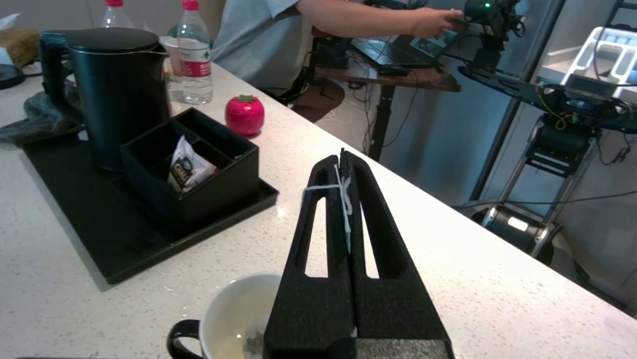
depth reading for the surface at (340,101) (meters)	1.51
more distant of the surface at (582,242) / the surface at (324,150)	surface at (582,242)
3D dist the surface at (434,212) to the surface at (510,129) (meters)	1.15
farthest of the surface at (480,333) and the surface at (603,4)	surface at (603,4)
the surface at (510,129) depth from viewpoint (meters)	1.46
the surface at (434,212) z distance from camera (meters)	0.53
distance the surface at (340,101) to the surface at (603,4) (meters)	1.09
